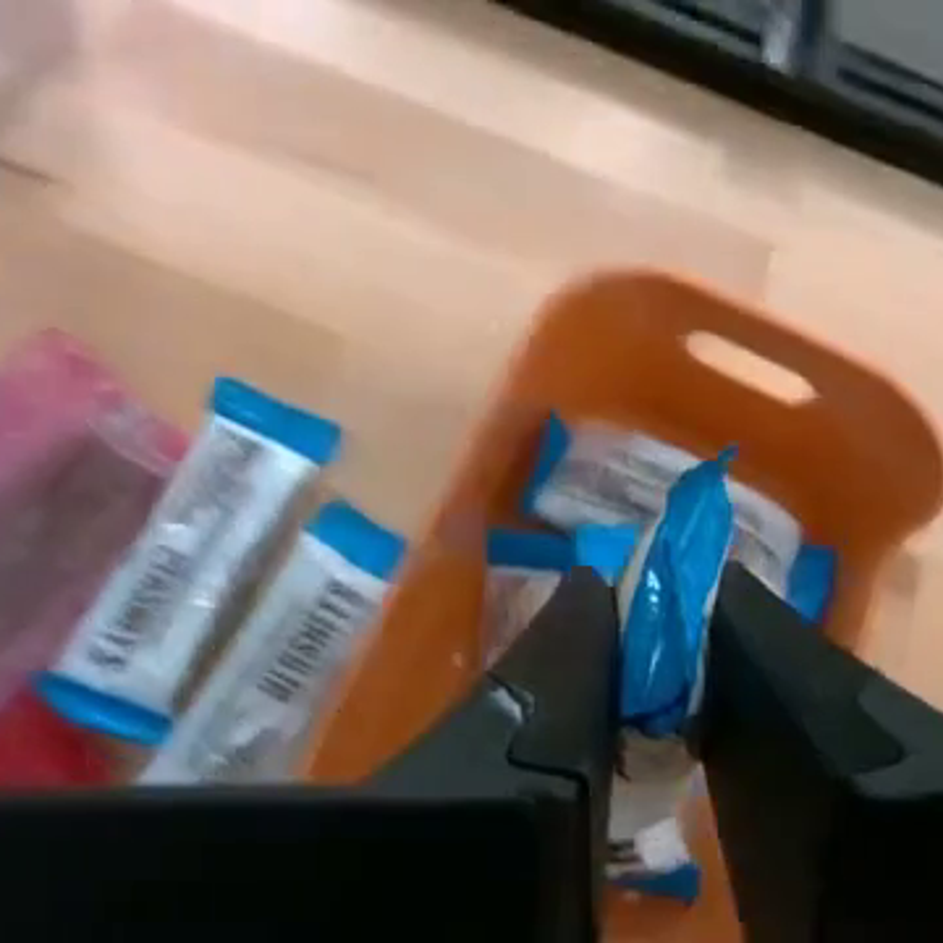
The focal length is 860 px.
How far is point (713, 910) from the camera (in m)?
0.202
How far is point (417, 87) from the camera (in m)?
0.280
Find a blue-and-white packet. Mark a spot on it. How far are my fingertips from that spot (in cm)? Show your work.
Where the fingertips would meet: at (672, 612), depth: about 10.9 cm
Blue-and-white packet: at (263, 449), depth: about 21.8 cm
Forward = object depth - fingertip depth = 21.8 - 10.9 = 10.9 cm
Right of the fingertips: about -9.4 cm
Down from the fingertips: about -2.3 cm
Distance = sqrt(forward^2 + right^2 + down^2) = sqrt(10.9^2 + (-9.4)^2 + (-2.3)^2) = 14.6 cm
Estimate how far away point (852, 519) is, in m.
0.221
